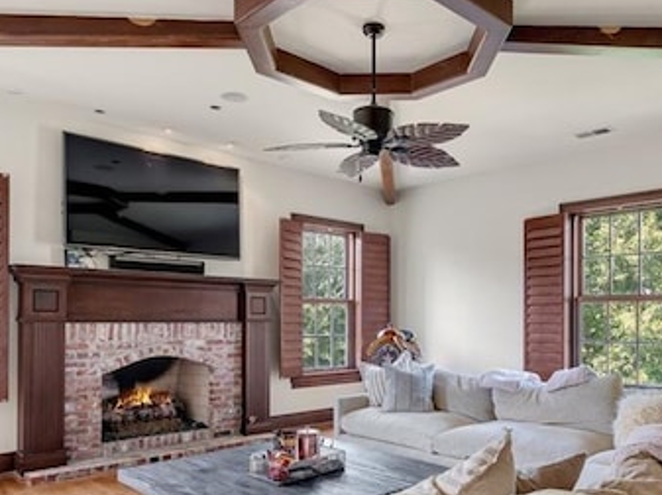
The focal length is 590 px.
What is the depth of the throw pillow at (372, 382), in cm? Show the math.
Edge pixels: (372, 364), (372, 406)
Real span ≈ 34.5 cm
Span in pixels = 406 - 364 = 42 px
Distance from the camera = focal length · real span / span in pixels = 590 · 34.5 / 42 = 484.6 cm
